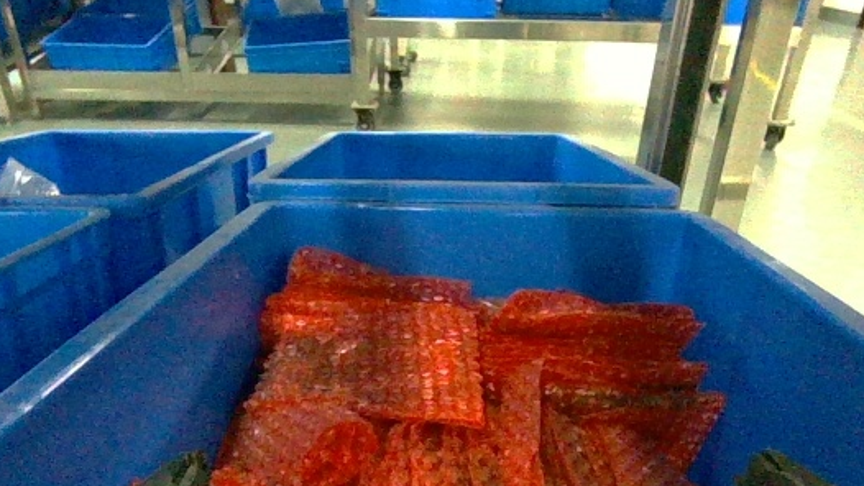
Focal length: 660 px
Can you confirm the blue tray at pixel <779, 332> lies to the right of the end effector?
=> yes
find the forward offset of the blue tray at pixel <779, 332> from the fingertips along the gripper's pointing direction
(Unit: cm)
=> about 23.8 centimeters
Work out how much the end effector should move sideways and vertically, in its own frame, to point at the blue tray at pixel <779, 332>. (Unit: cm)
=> right 19.2 centimeters, then down 11.7 centimeters
